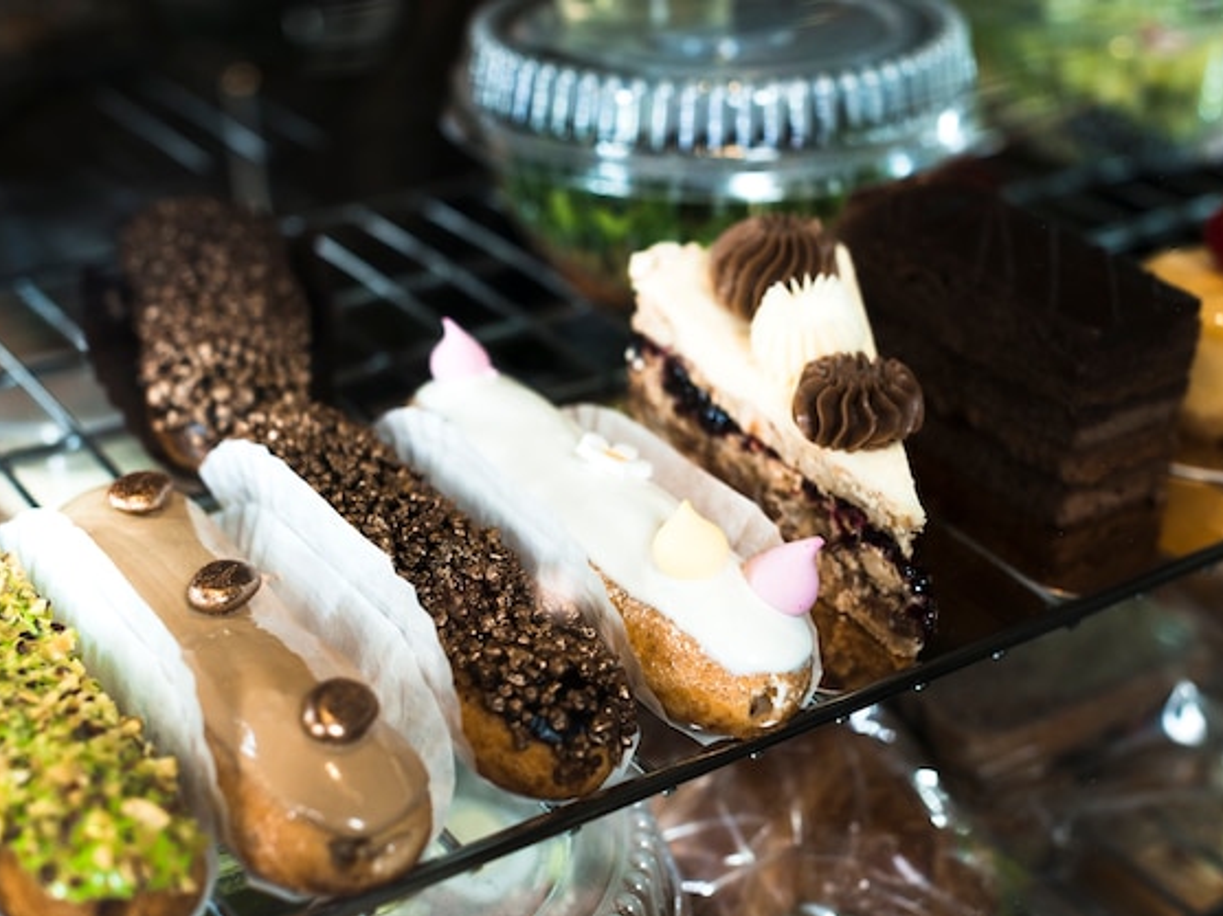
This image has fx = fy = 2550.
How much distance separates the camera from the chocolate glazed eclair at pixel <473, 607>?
The depth is 0.518 metres.
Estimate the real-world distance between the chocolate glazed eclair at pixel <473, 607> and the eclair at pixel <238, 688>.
Around 0.053 metres.
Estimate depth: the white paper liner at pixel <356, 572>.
About 0.527 metres from the camera.
